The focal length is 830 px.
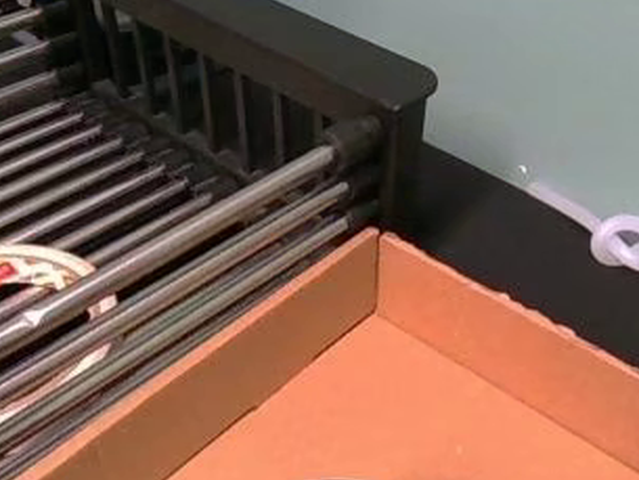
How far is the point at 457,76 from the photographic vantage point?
1.292 feet

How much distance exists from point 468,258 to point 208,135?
130 mm

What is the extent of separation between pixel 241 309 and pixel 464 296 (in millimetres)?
77

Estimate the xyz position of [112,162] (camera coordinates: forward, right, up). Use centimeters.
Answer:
(39.9, -9.5, 3.5)

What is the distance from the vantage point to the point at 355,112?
29.5cm

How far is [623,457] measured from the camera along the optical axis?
0.265m

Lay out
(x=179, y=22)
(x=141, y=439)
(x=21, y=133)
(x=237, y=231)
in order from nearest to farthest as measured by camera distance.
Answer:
(x=141, y=439), (x=237, y=231), (x=179, y=22), (x=21, y=133)

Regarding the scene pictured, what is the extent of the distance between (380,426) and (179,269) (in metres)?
0.087

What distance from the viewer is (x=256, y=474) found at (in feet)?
0.882

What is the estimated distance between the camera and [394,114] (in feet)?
0.928

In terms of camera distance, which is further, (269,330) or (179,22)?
(179,22)

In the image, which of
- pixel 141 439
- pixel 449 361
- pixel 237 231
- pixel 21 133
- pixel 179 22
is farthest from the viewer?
pixel 21 133

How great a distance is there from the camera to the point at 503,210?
1.257ft

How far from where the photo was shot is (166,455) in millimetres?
263

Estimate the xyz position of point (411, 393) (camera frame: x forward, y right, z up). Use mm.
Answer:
(295, 34, -56)

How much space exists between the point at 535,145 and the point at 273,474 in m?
0.199

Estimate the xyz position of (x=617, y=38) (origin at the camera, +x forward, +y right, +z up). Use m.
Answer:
(0.319, 0.117, 0.079)

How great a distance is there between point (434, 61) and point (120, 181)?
6.17 inches

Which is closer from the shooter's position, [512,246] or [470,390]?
[470,390]

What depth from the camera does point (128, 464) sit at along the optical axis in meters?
0.249

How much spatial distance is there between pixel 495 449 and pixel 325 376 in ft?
0.223

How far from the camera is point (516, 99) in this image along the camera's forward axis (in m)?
0.374

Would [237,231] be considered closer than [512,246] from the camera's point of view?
Yes
